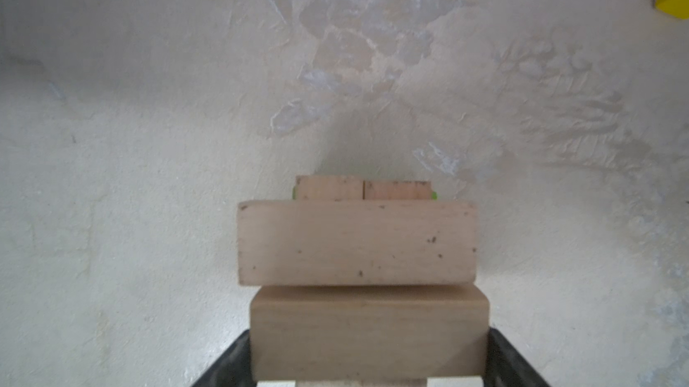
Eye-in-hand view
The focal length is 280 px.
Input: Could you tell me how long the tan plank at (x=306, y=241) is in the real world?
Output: 0.074 metres.
